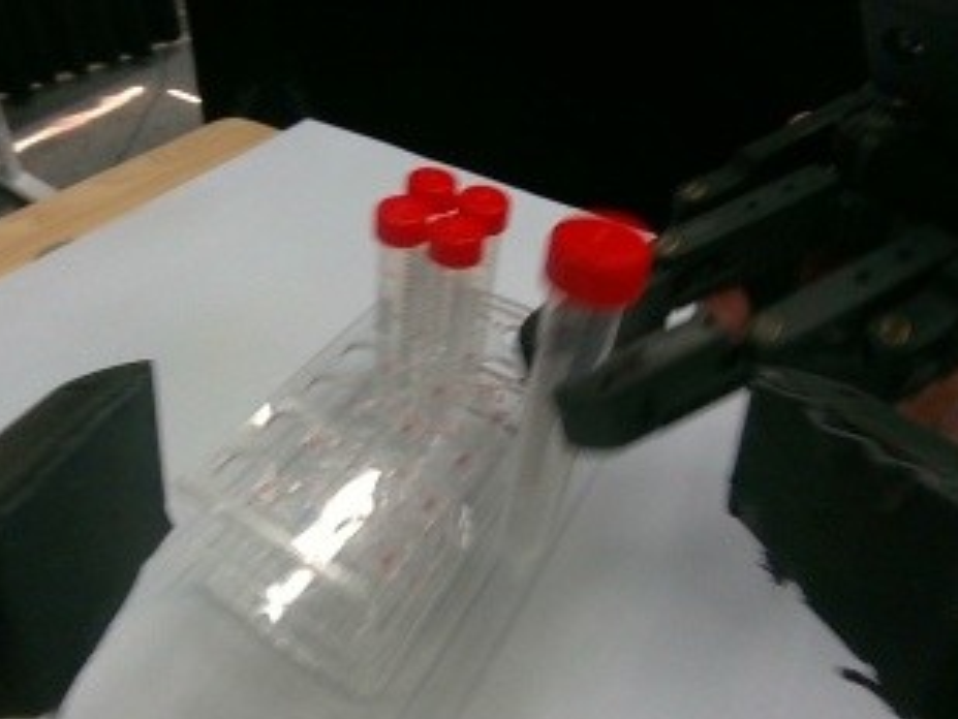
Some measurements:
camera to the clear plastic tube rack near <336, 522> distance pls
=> approx. 8.5 in
